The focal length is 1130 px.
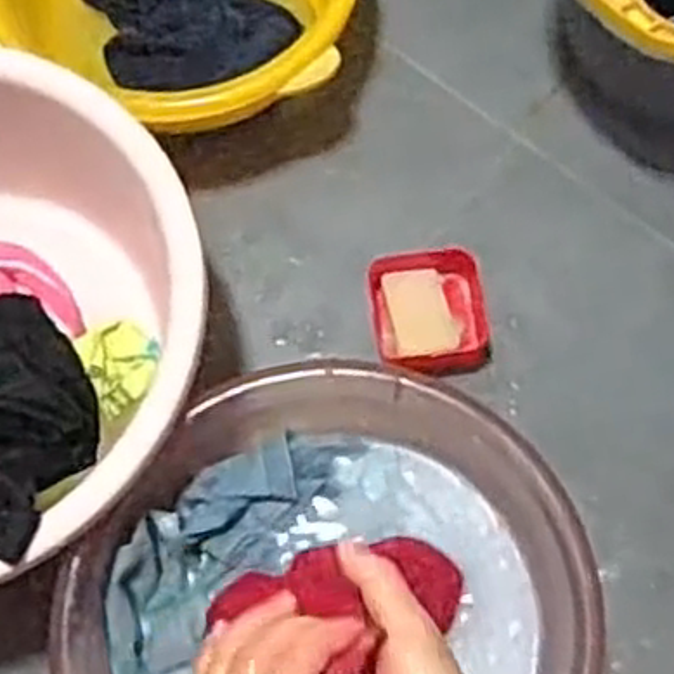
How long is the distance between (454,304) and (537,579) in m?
0.235

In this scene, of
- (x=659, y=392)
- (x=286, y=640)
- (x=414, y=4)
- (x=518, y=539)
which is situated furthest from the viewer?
(x=414, y=4)

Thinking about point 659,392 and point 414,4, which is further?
point 414,4

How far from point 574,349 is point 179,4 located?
1.453 ft

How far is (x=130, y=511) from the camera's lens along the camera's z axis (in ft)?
2.469

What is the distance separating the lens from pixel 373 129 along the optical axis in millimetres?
952

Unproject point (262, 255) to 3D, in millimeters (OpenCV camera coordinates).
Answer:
(-59, -65, 920)

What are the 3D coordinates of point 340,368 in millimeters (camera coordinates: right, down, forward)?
(3, 21, 765)

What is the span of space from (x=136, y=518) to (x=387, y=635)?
341mm

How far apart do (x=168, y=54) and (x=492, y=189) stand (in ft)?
0.966

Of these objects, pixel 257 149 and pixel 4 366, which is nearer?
pixel 4 366

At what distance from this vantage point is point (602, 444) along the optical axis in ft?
2.834

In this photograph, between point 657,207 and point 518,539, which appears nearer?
point 518,539

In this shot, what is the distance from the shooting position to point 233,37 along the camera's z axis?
97.0 centimetres

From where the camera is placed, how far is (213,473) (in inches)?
31.21

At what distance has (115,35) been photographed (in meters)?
0.973

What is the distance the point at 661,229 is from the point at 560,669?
393 millimetres

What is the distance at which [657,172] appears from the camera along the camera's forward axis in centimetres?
94.0

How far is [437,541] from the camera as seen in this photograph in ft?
2.580

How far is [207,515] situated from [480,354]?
0.246 metres

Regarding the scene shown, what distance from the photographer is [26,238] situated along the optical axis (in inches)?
36.43

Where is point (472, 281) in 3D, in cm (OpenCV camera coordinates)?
(10.7, -4.3, 88.4)

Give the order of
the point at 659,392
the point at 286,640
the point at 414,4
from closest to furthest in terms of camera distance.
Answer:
the point at 286,640 < the point at 659,392 < the point at 414,4
